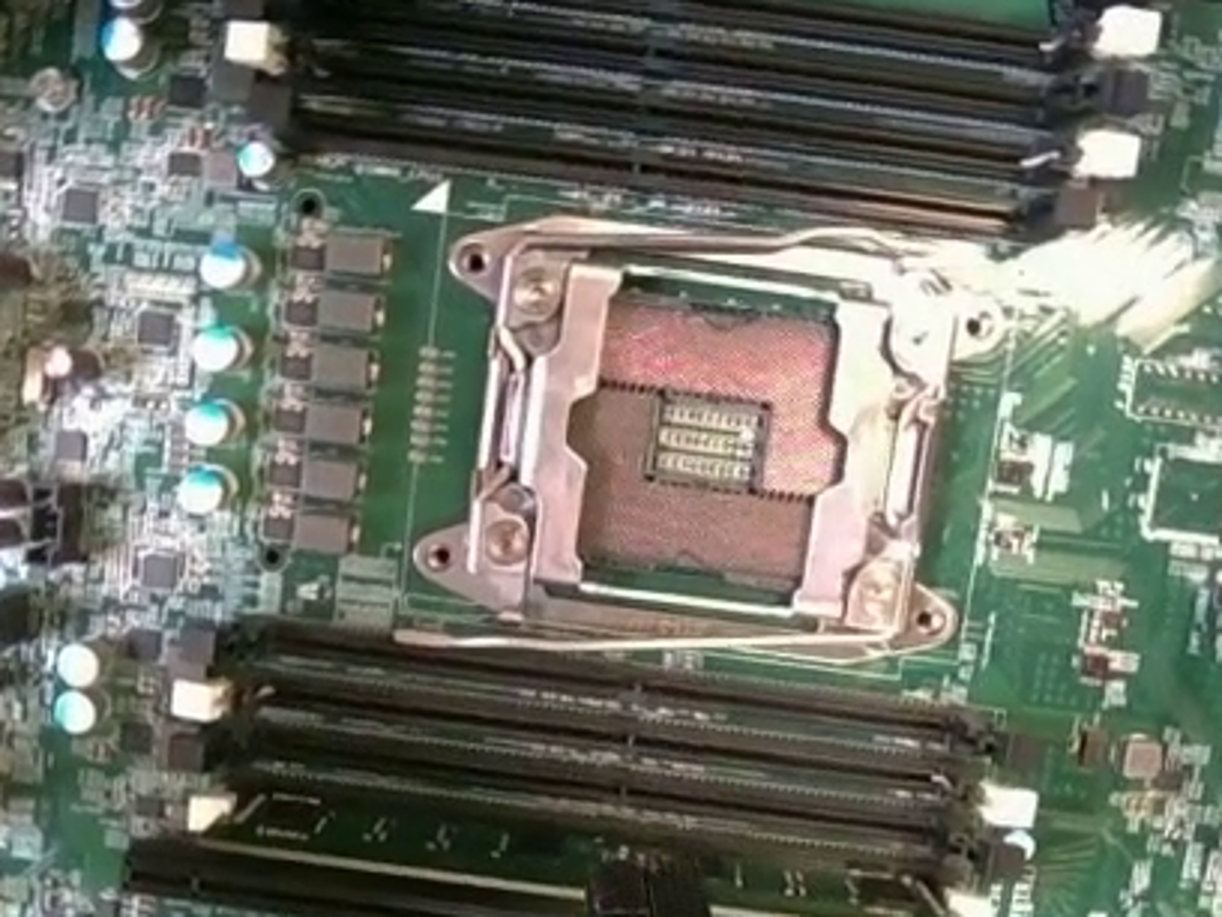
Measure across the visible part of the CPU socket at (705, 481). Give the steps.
True size ≈ 7.5 cm
Edge pixels: (694, 643), (724, 236)
Size in the image = √((724 − 694)² + (643 − 236)²) = 408 px
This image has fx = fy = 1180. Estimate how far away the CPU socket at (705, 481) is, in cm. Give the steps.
Depth = focal length × true size ÷ size in the image = 1180 × 7.5 ÷ 408 = 21.7 cm
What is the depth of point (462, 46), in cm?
21.2
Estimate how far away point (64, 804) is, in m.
0.234
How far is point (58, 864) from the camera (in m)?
0.236
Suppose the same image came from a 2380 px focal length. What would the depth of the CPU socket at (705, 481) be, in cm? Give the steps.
Depth = focal length × true size ÷ size in the image = 2380 × 7.5 ÷ 408 = 43.8 cm
